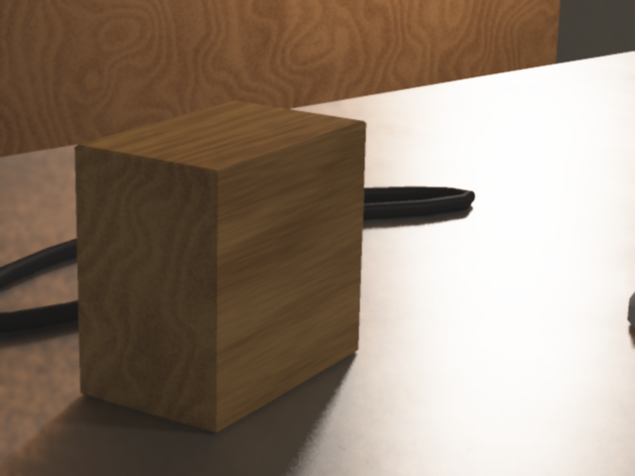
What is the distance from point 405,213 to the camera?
19.71 inches

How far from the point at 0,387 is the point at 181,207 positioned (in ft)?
0.230

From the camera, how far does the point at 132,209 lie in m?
0.330

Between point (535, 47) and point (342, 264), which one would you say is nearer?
point (342, 264)

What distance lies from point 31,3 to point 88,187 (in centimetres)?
56.7

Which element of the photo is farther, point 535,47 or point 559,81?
point 535,47

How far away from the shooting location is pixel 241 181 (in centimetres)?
32.4

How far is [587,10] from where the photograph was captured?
11.930 ft

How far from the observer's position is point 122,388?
0.344 m

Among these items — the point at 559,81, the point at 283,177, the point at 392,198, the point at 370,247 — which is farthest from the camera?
the point at 559,81

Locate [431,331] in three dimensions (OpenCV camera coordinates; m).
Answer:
(0.030, 0.025, 0.399)

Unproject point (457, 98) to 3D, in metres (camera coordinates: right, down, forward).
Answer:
(0.065, -0.064, 0.696)

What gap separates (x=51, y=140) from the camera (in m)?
0.908

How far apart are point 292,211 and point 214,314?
34mm

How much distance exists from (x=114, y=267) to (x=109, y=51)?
603 mm

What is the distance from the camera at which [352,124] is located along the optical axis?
0.361 metres

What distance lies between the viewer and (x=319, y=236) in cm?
35.6
